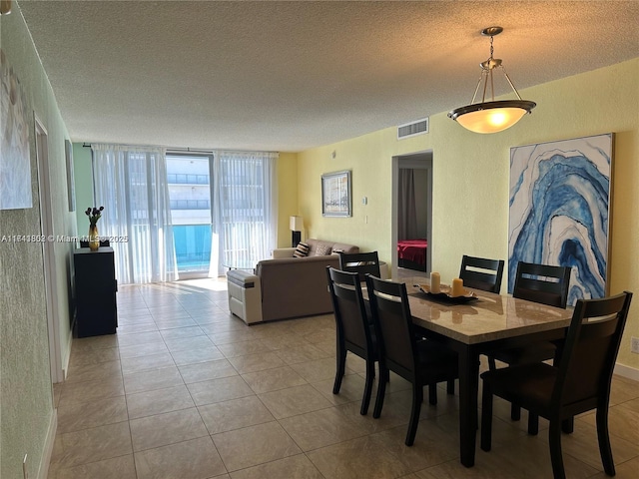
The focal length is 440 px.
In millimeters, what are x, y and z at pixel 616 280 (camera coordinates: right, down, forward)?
(2344, 327, 3451)

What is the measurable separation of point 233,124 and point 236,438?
162 inches

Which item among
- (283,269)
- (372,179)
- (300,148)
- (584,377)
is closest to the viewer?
(584,377)

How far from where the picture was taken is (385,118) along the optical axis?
17.6 ft

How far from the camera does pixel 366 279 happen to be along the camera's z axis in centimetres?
263

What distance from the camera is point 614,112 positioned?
11.2 feet

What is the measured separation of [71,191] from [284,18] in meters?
4.38

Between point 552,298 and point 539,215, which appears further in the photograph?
point 539,215

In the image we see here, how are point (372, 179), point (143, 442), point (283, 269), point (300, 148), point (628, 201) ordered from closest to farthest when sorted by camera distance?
point (143, 442) → point (628, 201) → point (283, 269) → point (372, 179) → point (300, 148)

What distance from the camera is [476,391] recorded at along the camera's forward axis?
231 centimetres

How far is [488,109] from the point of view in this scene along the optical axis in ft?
8.50

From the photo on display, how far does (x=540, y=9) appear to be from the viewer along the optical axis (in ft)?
7.87

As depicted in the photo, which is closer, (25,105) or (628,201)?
(25,105)

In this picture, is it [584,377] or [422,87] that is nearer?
[584,377]

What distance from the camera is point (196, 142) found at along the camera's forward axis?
23.9 ft

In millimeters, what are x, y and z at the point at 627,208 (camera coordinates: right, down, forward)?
(2357, -241, 3348)

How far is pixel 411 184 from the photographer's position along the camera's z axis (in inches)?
380

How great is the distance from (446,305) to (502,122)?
1.18 meters

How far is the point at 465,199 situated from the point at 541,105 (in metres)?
1.23

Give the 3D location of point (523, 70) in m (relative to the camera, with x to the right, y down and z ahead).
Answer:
(1.64, -1.36, 3.51)

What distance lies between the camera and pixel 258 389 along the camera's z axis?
3285 millimetres

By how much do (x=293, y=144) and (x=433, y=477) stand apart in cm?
620

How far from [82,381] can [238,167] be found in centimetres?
563
